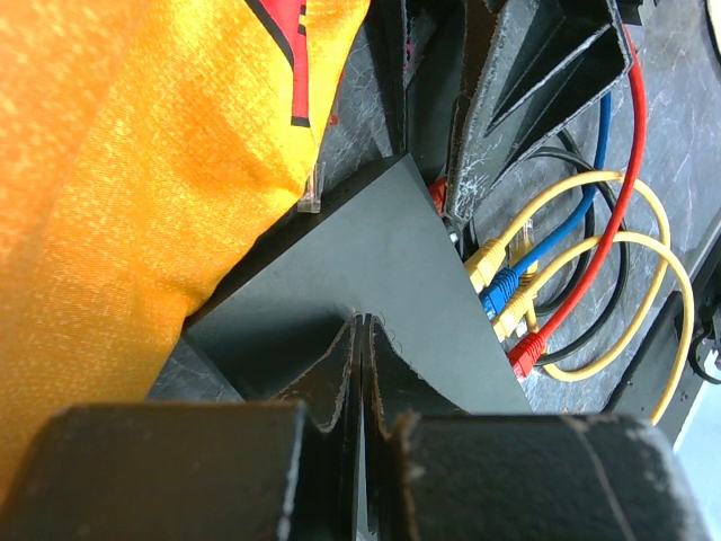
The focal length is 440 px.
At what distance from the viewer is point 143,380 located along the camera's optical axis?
113 mm

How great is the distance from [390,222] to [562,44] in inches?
3.24

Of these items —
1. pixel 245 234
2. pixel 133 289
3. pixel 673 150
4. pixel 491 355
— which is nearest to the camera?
pixel 133 289

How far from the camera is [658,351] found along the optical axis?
1.224 ft

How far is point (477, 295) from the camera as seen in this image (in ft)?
0.624

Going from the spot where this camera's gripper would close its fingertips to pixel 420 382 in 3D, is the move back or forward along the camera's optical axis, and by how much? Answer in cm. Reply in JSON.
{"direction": "back", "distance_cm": 5.7}

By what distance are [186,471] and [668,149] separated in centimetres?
43.7

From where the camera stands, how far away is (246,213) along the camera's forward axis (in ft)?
0.387

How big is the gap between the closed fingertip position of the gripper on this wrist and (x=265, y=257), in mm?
40

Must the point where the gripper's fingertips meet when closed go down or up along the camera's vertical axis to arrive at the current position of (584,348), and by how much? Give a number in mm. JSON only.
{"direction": "down", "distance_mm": 34}

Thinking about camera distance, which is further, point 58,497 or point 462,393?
point 462,393

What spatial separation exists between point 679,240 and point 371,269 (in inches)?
14.28

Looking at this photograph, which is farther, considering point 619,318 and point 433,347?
point 619,318

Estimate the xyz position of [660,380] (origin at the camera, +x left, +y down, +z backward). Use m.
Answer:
(-0.255, 0.094, -0.379)

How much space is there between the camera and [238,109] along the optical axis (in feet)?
0.309

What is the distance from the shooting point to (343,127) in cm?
17.4

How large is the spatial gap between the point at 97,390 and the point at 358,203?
93mm

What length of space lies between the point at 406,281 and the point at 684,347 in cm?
31.1

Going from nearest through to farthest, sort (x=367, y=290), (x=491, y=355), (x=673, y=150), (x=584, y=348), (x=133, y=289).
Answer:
(x=133, y=289)
(x=367, y=290)
(x=491, y=355)
(x=584, y=348)
(x=673, y=150)

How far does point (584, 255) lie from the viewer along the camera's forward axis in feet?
0.915

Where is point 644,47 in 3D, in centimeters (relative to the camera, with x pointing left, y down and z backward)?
(-20.7, -16.7, -32.4)

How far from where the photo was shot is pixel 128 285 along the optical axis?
97mm

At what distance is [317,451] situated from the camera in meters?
0.043

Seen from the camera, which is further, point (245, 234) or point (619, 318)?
point (619, 318)

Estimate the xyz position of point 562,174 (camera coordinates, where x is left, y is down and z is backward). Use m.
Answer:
(-0.121, -0.060, -0.270)

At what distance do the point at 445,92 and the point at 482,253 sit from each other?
0.074 meters

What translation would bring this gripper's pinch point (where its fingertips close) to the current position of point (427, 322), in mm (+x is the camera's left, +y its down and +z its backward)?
(-26, 1, -25)
